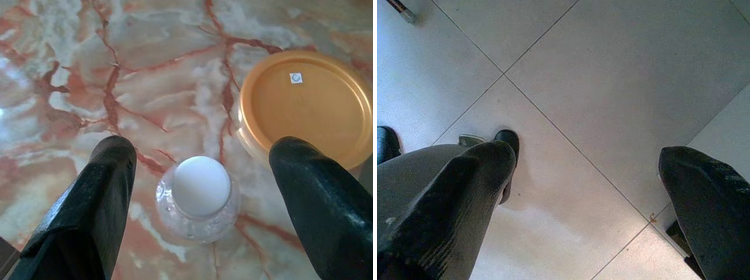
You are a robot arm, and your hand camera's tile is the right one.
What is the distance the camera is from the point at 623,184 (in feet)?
2.097

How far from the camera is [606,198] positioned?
64.4cm

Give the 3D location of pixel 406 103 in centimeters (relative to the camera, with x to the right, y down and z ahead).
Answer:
(-39.1, -8.2, 58.2)

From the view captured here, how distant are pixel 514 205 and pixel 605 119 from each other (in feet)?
1.084

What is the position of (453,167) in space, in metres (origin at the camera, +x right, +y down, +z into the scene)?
(-0.032, 0.009, 0.068)

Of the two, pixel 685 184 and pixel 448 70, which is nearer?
pixel 685 184

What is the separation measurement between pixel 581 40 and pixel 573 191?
0.394 m

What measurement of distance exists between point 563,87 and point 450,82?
280 millimetres

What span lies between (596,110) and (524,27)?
273mm

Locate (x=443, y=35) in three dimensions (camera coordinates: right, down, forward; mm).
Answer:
(-294, -246, 571)

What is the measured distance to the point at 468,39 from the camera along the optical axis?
1.890ft

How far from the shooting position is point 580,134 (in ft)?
2.014

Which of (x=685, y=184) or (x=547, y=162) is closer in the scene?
(x=685, y=184)

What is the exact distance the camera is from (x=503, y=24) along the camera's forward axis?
57.8 cm

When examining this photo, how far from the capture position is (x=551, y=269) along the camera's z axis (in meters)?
0.654

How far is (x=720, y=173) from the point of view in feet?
0.223

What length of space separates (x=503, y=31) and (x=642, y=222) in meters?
0.625

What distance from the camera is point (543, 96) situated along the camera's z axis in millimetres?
600

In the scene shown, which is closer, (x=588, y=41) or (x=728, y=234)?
(x=728, y=234)

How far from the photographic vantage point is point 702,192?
7.1 cm

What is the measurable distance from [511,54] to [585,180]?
1.234 ft
